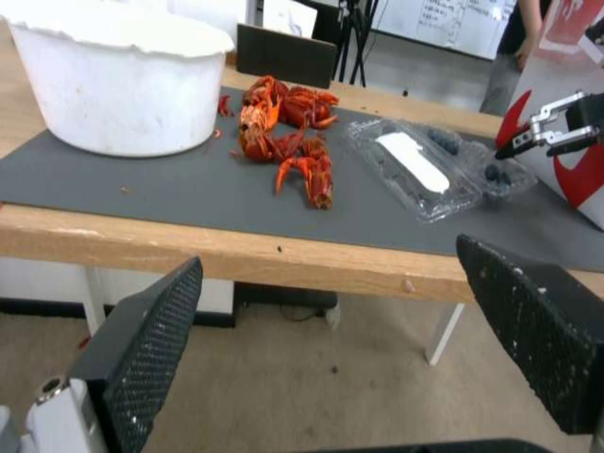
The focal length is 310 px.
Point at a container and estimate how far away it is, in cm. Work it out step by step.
Position in the image: (441, 167)
Opposite edges: (350, 143), (497, 200)
Size in pixels = √((497 − 350)² + (200 − 143)²) = 158 px
True size ≈ 21.8 cm
Distance = focal length × true size ÷ size in pixels = 310 × 21.8 ÷ 158 = 42.8 cm
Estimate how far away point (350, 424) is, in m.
1.024
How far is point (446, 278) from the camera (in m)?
0.281
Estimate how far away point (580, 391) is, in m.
0.067
